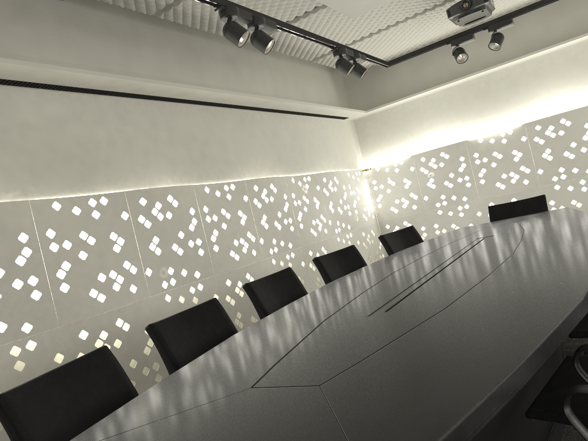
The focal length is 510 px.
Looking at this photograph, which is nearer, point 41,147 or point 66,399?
point 66,399

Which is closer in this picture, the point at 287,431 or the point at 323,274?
the point at 287,431

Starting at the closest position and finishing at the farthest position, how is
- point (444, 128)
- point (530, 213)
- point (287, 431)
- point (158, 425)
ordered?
point (287, 431) → point (158, 425) → point (530, 213) → point (444, 128)

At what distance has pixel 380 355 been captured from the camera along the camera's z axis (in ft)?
3.74

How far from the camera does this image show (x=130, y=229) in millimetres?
3025

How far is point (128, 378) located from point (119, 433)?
1.85ft

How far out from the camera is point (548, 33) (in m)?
5.03

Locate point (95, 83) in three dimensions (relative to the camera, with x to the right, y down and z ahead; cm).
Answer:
(-113, -78, 289)

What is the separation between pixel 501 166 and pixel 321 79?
215cm

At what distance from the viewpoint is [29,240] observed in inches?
98.5

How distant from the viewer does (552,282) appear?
1433 millimetres

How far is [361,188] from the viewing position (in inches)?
232

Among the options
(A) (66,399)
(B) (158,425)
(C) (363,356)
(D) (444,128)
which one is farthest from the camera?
(D) (444,128)

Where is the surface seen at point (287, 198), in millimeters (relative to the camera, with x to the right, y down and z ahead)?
(-59, -196, 4515)

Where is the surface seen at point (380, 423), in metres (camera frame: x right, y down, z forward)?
(0.13, 0.32, 0.79)

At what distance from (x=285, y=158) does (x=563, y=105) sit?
2.82 meters

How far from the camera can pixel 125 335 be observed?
2836 millimetres

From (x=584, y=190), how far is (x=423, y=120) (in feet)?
5.88

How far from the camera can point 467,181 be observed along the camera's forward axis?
5474mm

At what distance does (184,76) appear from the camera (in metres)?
3.79

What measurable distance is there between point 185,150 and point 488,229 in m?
2.12

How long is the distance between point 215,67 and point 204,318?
2.65 metres

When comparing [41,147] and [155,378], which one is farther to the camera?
[155,378]
